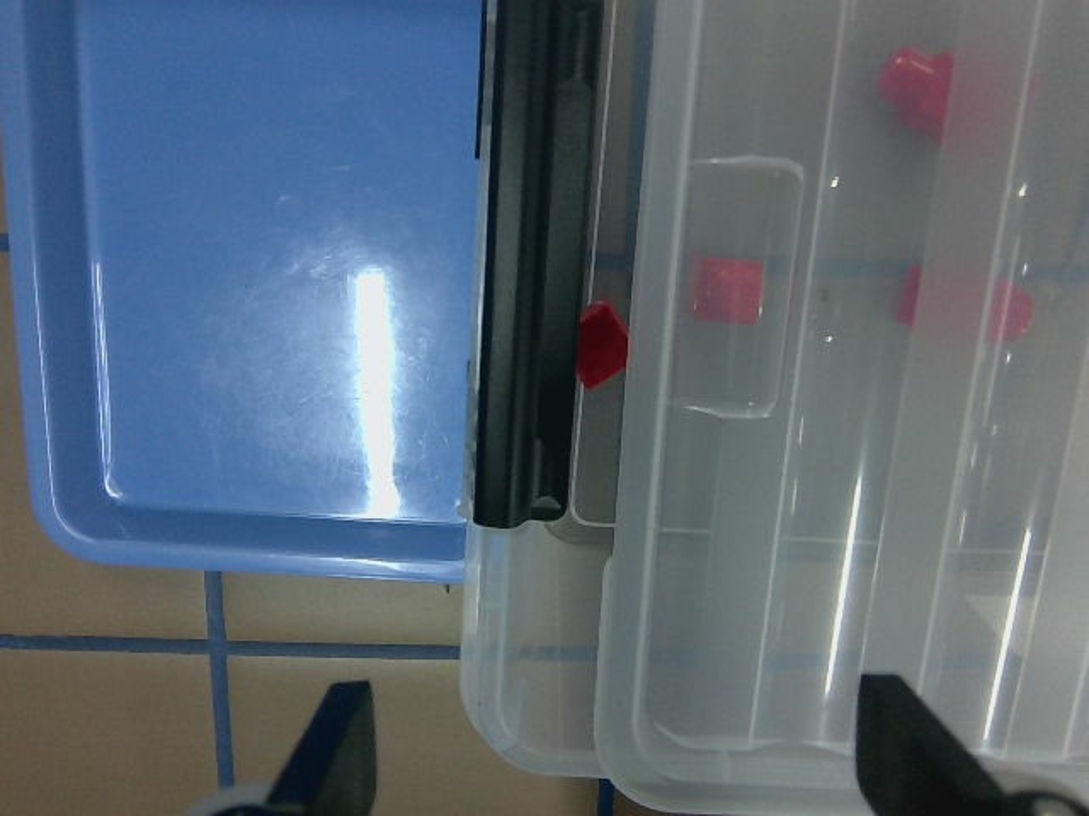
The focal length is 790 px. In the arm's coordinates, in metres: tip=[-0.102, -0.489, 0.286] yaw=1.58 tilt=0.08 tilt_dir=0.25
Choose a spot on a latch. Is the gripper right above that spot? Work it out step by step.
Latch: at (530, 254)
Spot straight below the gripper: (565, 418)
Gap right in the picture ~ -0.015 m
Gap up in the picture ~ 0.089 m
Picture right, in the arm's axes = (cos(yaw), sin(yaw)) = (cos(1.58), sin(1.58)) = (-0.009, 1.000)
Picture up, in the arm's axes = (-sin(yaw), cos(yaw)) = (-1.000, -0.009)
Move = gap right * picture right + gap up * picture up = -0.015 * (-0.009, 1.000) + 0.089 * (-1.000, -0.009) = (-0.089, -0.016) m
New position = tip + move = (-0.102, -0.489) + (-0.089, -0.016) = (-0.191, -0.505) m
Distance to move = sqrt((-0.089)**2 + (-0.016)**2) = 0.090 m
Lined up (within 0.02 m)? 0.090 >= 0.02, so no
